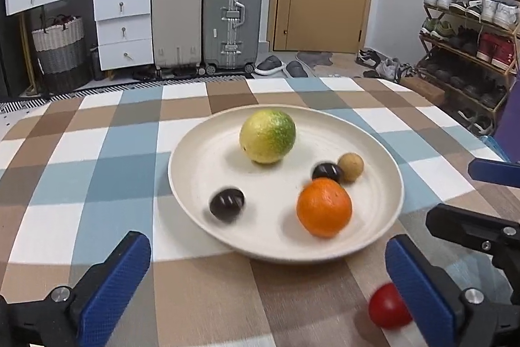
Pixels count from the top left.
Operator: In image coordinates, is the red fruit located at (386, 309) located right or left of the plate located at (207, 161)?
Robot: right
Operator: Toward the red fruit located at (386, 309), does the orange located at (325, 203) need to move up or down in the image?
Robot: down
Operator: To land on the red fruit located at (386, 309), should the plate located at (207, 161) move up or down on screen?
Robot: down
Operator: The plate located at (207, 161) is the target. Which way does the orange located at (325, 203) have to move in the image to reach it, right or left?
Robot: left
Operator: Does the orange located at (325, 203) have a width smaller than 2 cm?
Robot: no
